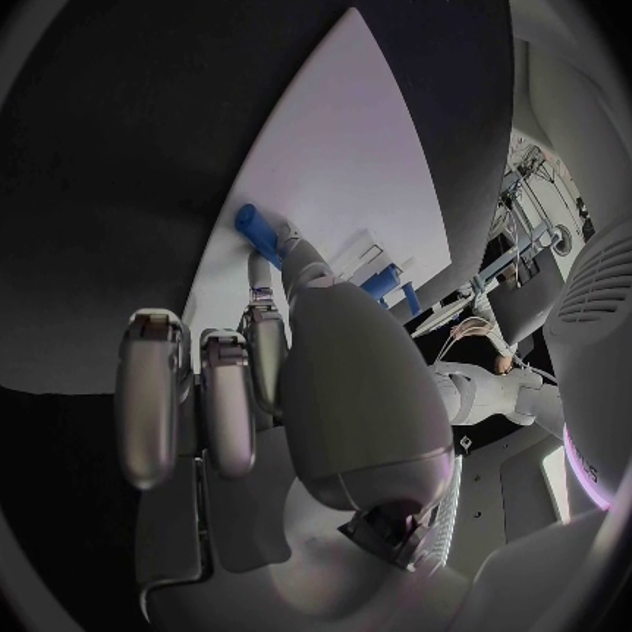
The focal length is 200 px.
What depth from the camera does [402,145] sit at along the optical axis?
0.102 metres

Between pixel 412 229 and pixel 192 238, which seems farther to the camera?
pixel 412 229

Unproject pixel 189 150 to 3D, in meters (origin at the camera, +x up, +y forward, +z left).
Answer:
(0.060, 0.065, 0.056)

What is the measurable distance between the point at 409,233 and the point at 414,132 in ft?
0.348

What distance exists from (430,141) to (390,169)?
3.8 centimetres

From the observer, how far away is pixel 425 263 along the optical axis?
28.0 centimetres

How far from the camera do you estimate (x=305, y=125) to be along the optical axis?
0.250 feet

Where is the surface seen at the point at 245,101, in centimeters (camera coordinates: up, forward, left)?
(7.2, 6.0, 2.8)

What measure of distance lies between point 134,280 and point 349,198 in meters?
0.162

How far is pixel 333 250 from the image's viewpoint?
0.551 ft

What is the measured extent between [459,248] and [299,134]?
0.354m

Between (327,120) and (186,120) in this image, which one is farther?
(327,120)

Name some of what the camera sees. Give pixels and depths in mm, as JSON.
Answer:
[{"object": "peg", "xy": [260, 230], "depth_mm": 105}, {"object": "board", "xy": [352, 147], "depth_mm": 94}]

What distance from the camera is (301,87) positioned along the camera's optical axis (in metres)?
0.061

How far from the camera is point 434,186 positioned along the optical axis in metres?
0.147

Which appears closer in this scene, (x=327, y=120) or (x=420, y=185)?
(x=327, y=120)

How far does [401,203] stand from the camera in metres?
0.148

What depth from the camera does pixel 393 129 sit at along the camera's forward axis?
0.092m
